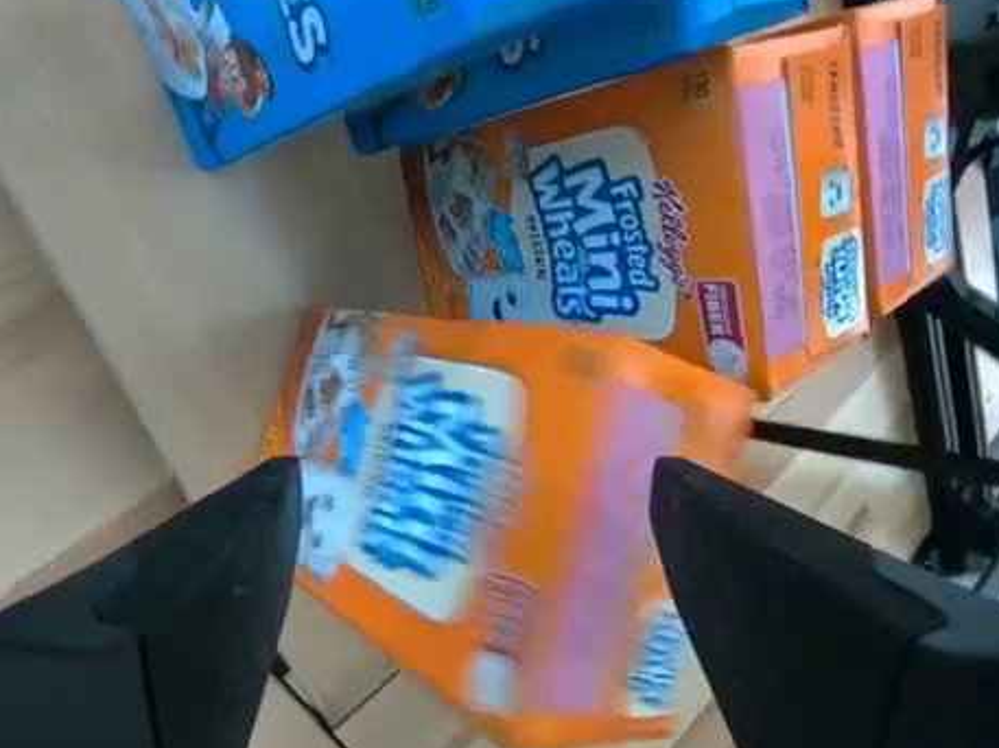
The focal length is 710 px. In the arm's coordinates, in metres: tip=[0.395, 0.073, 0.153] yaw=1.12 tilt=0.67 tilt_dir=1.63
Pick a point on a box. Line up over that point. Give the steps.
Box: at (482, 515)
Where the gripper would land: (230, 421)
Offset right in the picture ≈ 0.021 m
Offset up in the picture ≈ -0.012 m
Picture right, in the arm's axes = (cos(yaw), sin(yaw)) = (cos(1.12), sin(1.12)) = (0.436, 0.900)
Picture up, in the arm's axes = (-sin(yaw), cos(yaw)) = (-0.900, 0.436)
Move = offset right × picture right + offset up × picture up = 0.021 × (0.436, 0.900) + (-0.012) × (-0.900, 0.436) = (0.020, 0.014) m
New position = tip + move = (0.395, 0.073) + (0.020, 0.014) = (0.415, 0.087) m
Distance to move = √(0.020² + 0.014²) = 0.024 m
Lined up before the move (within 0.02 m)? 0.024 ≥ 0.02, so no
